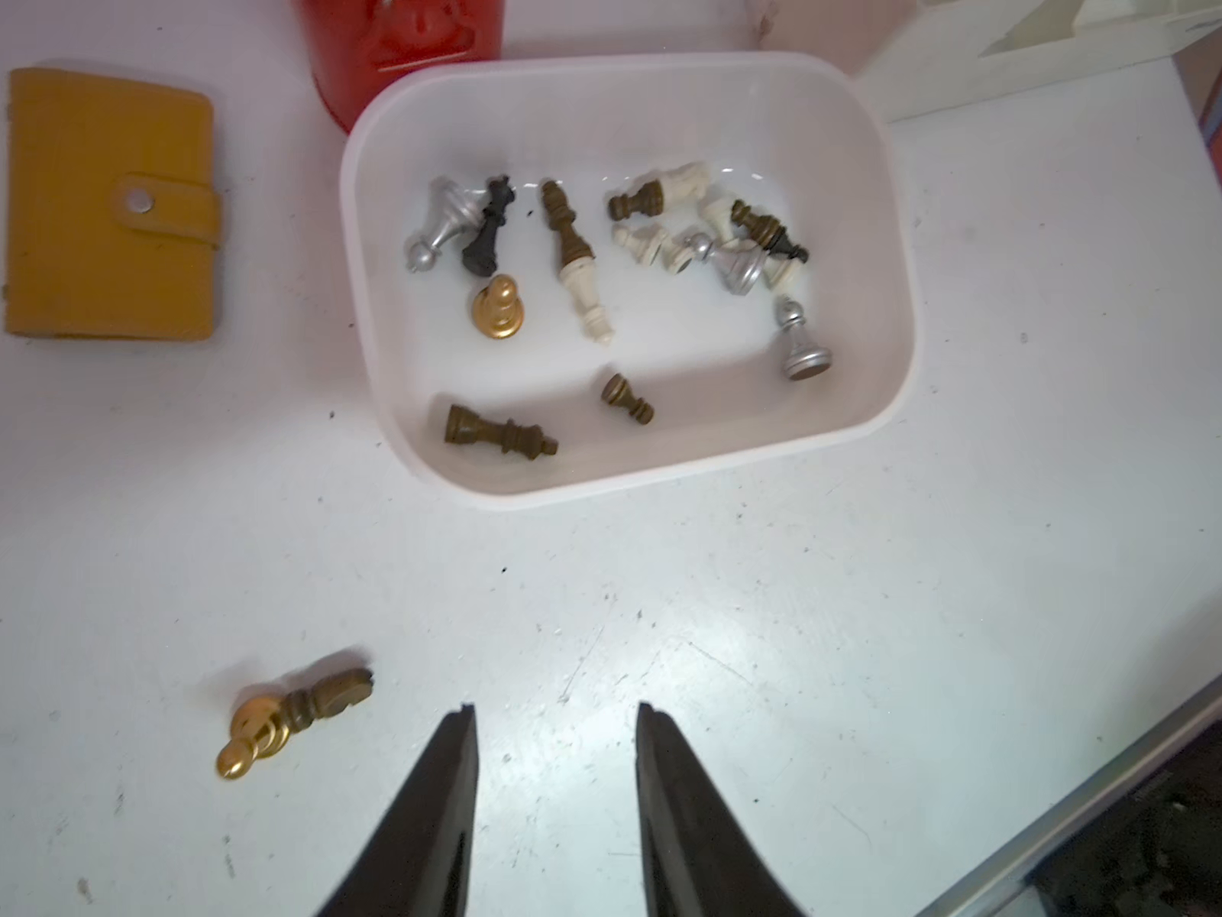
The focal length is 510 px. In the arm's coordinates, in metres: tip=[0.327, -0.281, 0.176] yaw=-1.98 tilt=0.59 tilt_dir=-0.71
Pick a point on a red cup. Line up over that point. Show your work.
Red cup: pixel (369, 40)
Where the gripper would land: (489, 590)
Offset right in the image ≈ -0.051 m
Offset up in the image ≈ 0.203 m
Image right, in the arm's axes = (cos(yaw), sin(yaw)) = (cos(-1.98), sin(-1.98)) = (-0.398, -0.917)
Image up, in the arm's axes = (-sin(yaw), cos(yaw)) = (0.917, -0.398)
Move = offset right * image right + offset up * image up = -0.051 * (-0.398, -0.917) + 0.203 * (0.917, -0.398) = (0.206, -0.034) m
New position = tip + move = (0.327, -0.281) + (0.206, -0.034) = (0.533, -0.315) m
Distance to move = sqrt(0.206^2 + (-0.034)^2) = 0.209 m
Already lined up (within 0.02 m)? 0.209 >= 0.02, so no
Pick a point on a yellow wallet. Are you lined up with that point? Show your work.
Yellow wallet: pixel (114, 202)
Where the gripper would land: (489, 590)
Offset right in the image ≈ -0.160 m
Offset up in the image ≈ 0.161 m
Image right, in the arm's axes = (cos(yaw), sin(yaw)) = (cos(-1.98), sin(-1.98)) = (-0.398, -0.917)
Image up, in the arm's axes = (-sin(yaw), cos(yaw)) = (0.917, -0.398)
Move = offset right * image right + offset up * image up = -0.160 * (-0.398, -0.917) + 0.161 * (0.917, -0.398) = (0.211, 0.083) m
New position = tip + move = (0.327, -0.281) + (0.211, 0.083) = (0.538, -0.198) m
Distance to move = sqrt(0.211^2 + 0.083^2) = 0.227 m
Lined up (within 0.02 m)? 0.227 >= 0.02, so no
